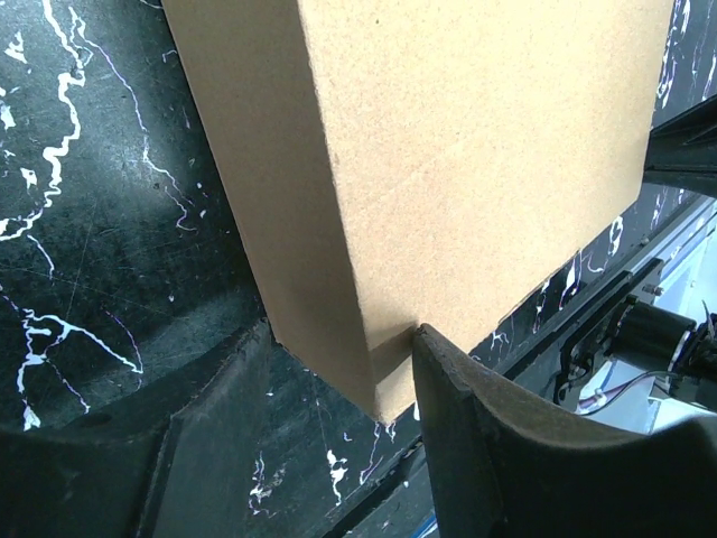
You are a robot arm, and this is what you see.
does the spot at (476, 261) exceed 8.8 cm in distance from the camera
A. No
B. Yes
B.
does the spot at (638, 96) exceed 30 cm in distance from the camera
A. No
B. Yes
A.
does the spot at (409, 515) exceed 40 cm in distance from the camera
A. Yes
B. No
B.
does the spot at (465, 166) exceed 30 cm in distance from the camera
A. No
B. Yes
A.
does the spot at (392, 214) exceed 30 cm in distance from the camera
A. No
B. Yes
A.
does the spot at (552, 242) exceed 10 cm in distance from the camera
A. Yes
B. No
A.
